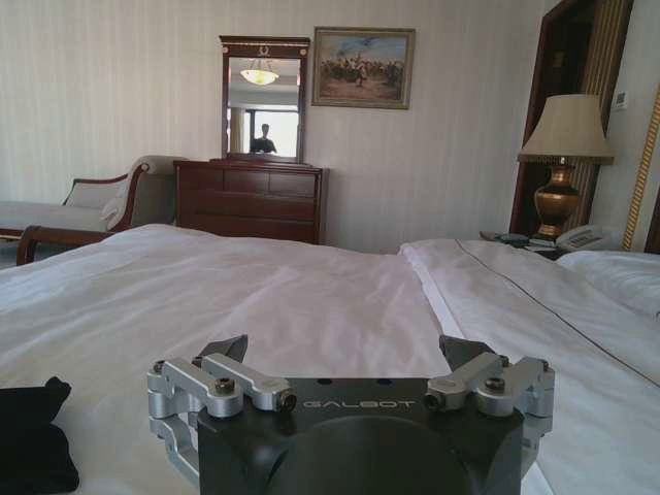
Measured in 3D, the distance from the spot at pixel (87, 78) to the spot at pixel (572, 205) is 12.4ft.
Measured in 3D, the distance from the spot at pixel (323, 203) to the spot at pixel (354, 153) is 1.8ft.
Measured in 3D, the distance from the spot at pixel (32, 140) to the spot at pixel (386, 33) is 10.5ft.
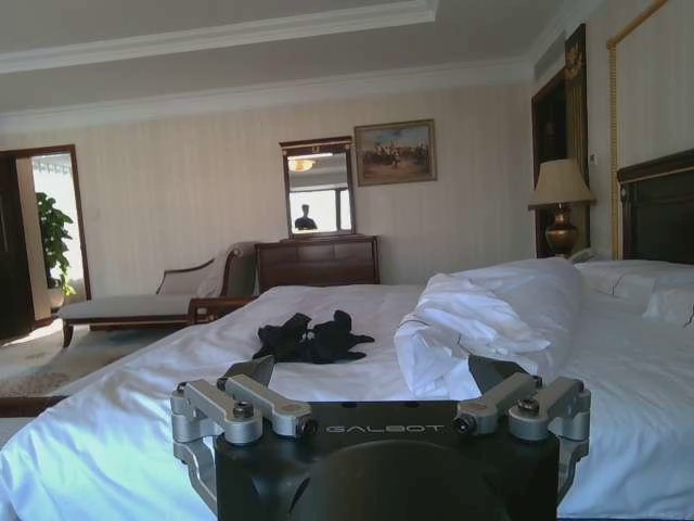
Measured in 3D, the distance from the spot at pixel (77, 275) to the spot at pixel (104, 107) is 7.1ft.
Measured in 3D, the distance from the spot at pixel (191, 169) to the spot at pixel (547, 175) is 11.0ft.
Measured in 3D, the distance from the spot at pixel (510, 62) to the spot at pixel (601, 142) is 5.6ft.
